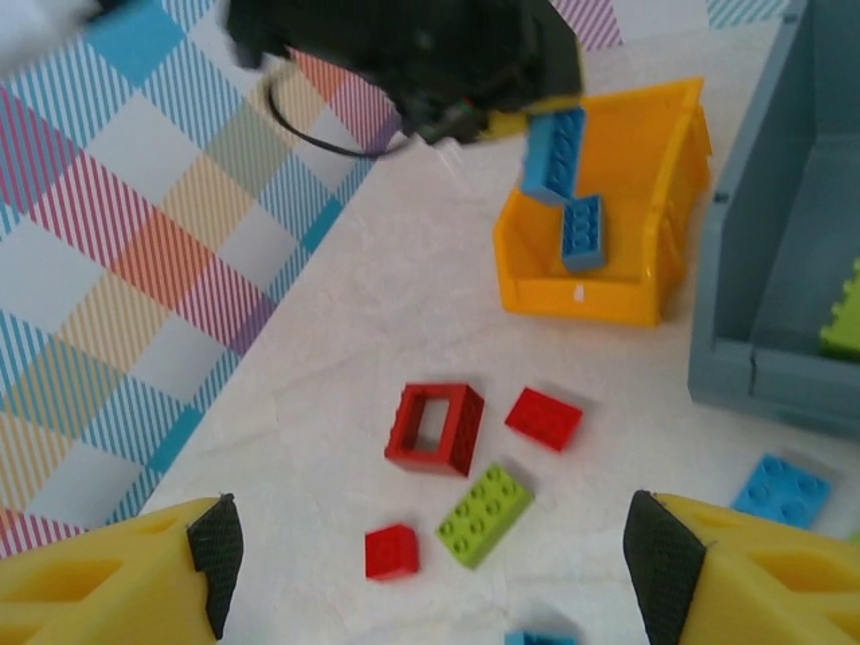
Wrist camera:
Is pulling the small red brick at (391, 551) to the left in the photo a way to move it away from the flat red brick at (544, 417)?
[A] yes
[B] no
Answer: [A]
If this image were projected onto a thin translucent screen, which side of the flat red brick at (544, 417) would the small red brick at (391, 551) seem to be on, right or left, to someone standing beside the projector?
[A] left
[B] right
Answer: [A]
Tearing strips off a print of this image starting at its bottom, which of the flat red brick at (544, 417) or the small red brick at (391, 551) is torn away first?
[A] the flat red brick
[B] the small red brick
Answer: [B]
